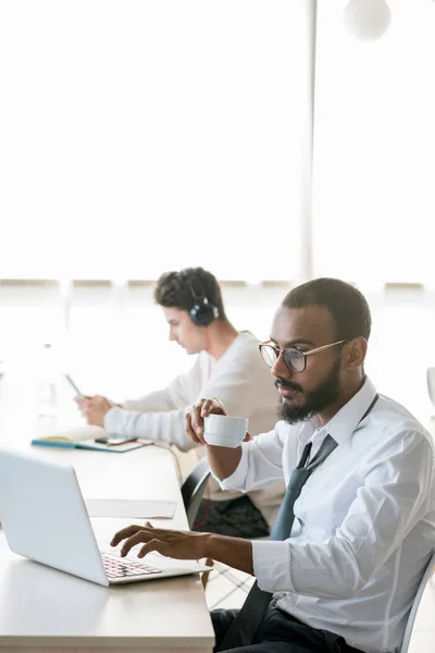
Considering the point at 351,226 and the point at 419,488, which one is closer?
the point at 419,488

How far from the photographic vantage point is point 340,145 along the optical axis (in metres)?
4.32

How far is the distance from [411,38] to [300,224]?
1123 mm

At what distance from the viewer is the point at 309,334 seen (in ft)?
5.34

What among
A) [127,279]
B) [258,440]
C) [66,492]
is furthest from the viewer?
[127,279]

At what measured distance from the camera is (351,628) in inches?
57.8

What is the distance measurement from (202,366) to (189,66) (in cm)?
166

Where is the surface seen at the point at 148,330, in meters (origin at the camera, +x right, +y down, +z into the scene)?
(-0.36, 0.02, 4.17)

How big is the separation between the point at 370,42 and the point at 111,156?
1.48 metres

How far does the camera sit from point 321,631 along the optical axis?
148cm

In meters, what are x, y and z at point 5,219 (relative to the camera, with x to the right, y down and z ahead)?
(-1.05, -0.53, 4.03)

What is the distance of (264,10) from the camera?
415cm

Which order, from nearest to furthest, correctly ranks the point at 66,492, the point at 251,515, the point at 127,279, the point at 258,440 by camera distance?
the point at 66,492 → the point at 258,440 → the point at 251,515 → the point at 127,279

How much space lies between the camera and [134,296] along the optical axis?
416 centimetres

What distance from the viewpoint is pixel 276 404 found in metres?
2.90

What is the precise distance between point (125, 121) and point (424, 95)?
159cm

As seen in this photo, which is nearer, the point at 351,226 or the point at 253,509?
the point at 253,509

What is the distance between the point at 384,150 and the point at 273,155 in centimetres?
60

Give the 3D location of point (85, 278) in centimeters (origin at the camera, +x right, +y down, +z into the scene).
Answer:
(-67, -25, 413)

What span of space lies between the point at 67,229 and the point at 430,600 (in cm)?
241

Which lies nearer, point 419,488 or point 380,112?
point 419,488

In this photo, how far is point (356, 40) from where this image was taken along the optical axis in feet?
13.8

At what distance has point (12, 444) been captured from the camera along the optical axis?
2729 millimetres
